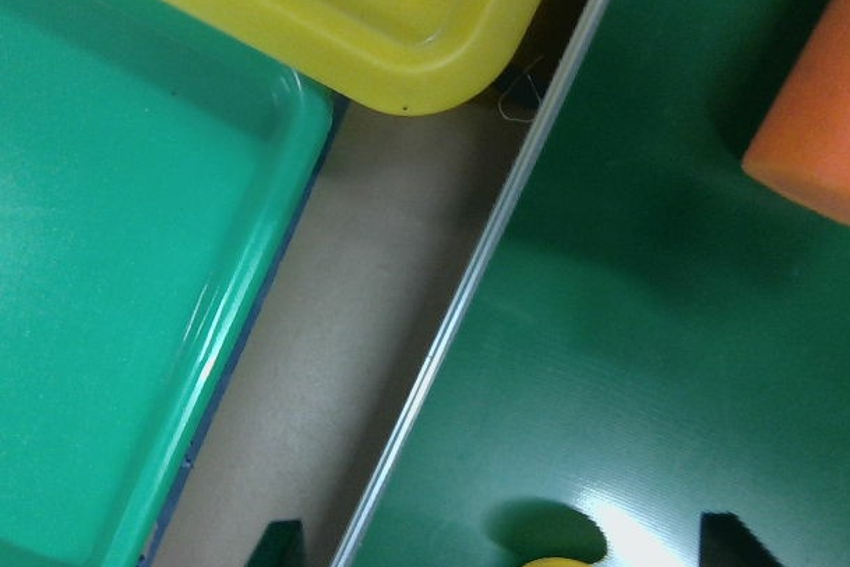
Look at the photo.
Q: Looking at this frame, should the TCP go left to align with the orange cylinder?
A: no
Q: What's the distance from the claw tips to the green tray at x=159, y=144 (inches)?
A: 6.9
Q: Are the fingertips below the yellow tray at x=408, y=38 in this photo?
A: yes
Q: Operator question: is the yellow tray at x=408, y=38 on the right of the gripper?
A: no
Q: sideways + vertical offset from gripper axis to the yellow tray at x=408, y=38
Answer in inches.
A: 1.0 left, 5.4 up
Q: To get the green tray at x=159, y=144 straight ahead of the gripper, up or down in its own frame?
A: up
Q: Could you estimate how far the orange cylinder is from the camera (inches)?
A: 5.6
